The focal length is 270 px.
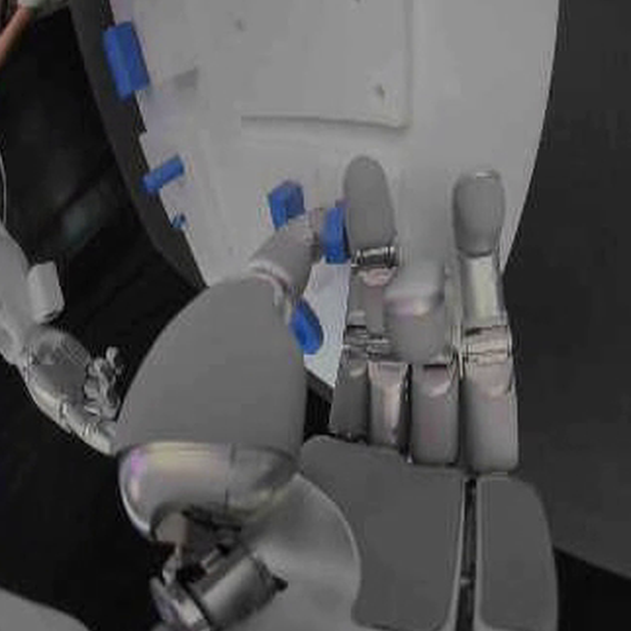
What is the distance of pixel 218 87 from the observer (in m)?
0.148

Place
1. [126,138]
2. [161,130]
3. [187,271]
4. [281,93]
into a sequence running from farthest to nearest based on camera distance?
[187,271], [126,138], [161,130], [281,93]

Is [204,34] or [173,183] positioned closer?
[204,34]

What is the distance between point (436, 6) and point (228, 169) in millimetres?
172

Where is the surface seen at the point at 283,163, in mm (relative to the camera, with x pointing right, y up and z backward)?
(-19, 69, -142)

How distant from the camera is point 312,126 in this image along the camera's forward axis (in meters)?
0.123

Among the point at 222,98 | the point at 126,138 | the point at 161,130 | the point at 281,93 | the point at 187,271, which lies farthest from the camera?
the point at 187,271

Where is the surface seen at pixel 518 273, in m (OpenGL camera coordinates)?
(0.091, 0.014, -0.099)

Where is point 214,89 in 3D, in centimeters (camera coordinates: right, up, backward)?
(-7.2, 12.4, -15.1)

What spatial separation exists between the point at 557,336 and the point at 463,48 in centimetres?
11.3

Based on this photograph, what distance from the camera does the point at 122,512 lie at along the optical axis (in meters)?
0.613

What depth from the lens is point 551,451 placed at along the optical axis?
13.5cm

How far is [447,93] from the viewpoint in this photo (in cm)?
7.7

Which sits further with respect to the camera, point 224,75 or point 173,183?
point 173,183

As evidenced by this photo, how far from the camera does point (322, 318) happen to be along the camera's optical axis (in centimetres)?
22.3

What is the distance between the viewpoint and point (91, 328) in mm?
1078

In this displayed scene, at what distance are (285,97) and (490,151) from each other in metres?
0.097

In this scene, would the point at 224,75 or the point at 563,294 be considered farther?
the point at 224,75

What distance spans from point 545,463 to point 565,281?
0.443 ft

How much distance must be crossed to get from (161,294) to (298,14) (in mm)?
1292

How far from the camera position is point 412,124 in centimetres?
9.3

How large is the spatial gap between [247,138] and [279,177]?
3.7 centimetres

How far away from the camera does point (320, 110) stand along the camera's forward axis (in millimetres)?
108
